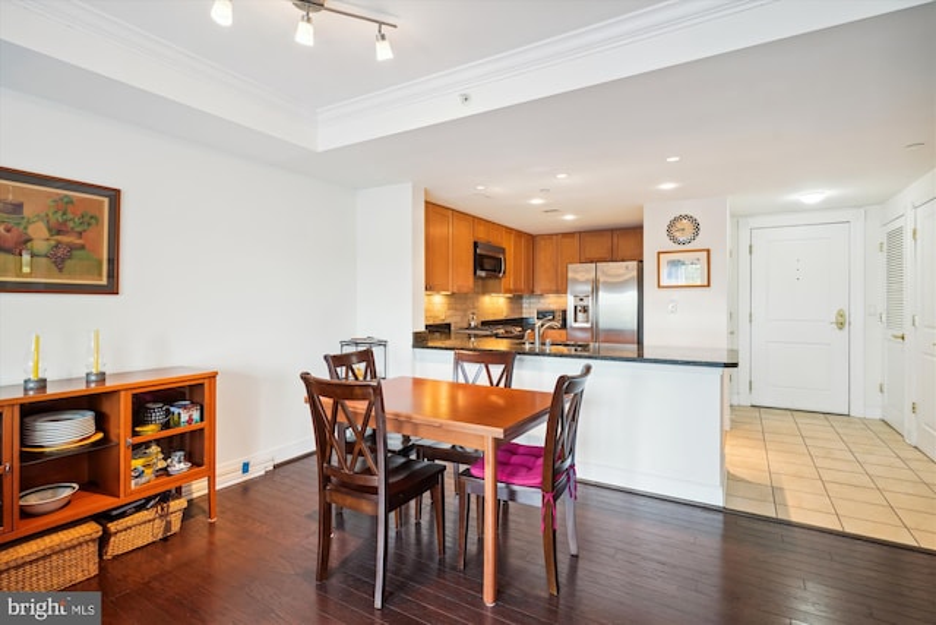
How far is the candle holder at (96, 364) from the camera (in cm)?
236.2
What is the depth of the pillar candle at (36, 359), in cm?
218.6
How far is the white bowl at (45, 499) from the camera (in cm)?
218.8
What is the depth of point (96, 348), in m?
2.37
